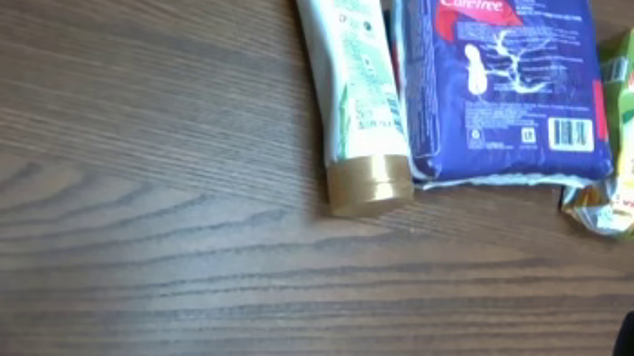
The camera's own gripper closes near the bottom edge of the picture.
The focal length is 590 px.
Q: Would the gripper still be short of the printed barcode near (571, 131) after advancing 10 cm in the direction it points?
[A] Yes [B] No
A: A
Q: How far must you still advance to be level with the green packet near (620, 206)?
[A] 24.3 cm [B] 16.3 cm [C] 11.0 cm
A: A
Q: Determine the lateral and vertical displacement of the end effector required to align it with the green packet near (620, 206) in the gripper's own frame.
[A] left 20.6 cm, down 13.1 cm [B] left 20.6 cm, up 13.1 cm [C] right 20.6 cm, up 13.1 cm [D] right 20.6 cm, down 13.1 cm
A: D
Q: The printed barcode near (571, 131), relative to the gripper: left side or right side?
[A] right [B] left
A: A
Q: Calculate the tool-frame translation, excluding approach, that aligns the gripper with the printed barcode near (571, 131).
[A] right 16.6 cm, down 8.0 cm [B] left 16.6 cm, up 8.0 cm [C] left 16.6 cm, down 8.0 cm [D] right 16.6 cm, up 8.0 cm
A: A
